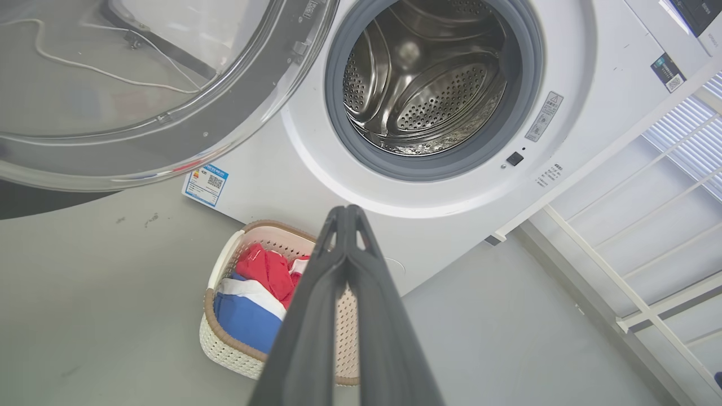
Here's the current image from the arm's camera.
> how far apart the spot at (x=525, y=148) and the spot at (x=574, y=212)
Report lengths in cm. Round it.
I'd say 169 centimeters.
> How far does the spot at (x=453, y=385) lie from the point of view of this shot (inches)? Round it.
That's 27 inches.
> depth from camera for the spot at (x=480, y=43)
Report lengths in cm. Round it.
Close to 72 centimeters.
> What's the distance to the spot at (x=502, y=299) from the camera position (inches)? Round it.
44 inches.
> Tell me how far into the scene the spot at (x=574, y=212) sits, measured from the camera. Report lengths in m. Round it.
I'd say 1.76 meters.
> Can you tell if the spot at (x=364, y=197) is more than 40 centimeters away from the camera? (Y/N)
Y.
